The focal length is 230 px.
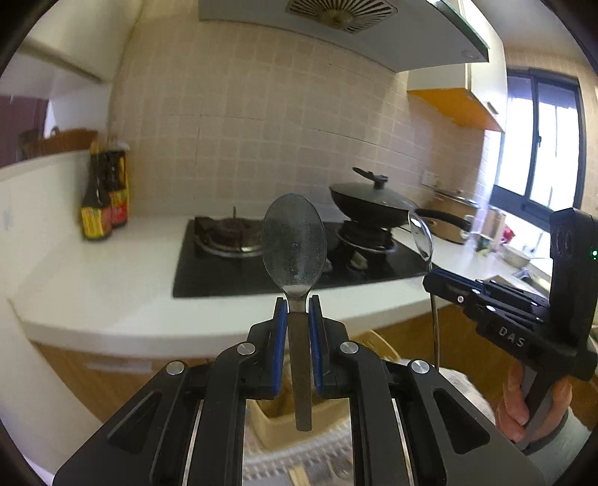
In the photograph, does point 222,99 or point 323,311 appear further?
point 222,99

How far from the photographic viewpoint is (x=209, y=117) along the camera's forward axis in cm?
65.1

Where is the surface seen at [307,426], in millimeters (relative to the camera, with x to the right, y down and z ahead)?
(5, 112, 113)

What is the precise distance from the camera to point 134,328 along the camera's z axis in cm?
26.0

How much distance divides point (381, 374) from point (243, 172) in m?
0.814

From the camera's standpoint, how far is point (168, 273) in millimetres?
408

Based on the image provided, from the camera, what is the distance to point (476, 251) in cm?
91.9

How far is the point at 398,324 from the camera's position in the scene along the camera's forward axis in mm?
502

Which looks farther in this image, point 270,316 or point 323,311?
point 323,311

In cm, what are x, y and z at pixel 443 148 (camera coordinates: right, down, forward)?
(85.3, -58.6, 106.4)

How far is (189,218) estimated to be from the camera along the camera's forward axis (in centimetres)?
71.7

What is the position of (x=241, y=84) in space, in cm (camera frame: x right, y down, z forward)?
(-20.0, -56.8, 63.4)

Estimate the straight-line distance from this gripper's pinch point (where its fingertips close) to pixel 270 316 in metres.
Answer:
0.239

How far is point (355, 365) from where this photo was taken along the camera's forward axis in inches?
2.77

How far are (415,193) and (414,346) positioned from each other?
2.725 ft

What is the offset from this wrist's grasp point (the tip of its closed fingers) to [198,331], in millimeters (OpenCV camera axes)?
(-144, 86, 162)

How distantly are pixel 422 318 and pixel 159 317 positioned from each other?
61.8cm

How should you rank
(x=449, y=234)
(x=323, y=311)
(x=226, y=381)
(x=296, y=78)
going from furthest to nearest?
(x=449, y=234)
(x=296, y=78)
(x=323, y=311)
(x=226, y=381)

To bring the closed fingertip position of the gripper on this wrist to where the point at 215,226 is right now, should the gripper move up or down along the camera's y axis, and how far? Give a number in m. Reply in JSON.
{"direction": "up", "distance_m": 0.089}

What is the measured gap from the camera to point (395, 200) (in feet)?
2.046

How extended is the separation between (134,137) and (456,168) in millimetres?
1659

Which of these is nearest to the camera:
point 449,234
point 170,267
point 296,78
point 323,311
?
point 323,311

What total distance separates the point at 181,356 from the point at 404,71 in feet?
4.152

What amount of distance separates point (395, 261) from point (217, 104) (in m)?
0.768

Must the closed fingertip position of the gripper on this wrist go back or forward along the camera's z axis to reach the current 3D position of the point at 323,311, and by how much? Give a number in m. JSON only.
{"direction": "forward", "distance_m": 0.254}

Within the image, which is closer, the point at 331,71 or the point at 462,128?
the point at 331,71

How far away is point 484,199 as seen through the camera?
3.617 ft
